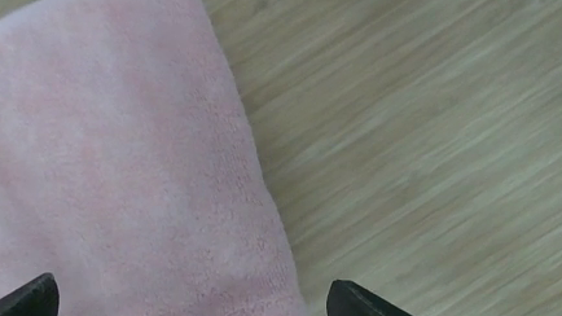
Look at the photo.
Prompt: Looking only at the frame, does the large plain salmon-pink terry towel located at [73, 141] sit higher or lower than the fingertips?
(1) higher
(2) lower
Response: (1) higher

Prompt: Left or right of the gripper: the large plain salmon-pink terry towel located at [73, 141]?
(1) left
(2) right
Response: (1) left

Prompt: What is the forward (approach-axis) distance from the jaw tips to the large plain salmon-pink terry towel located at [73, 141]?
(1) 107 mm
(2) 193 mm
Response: (1) 107 mm

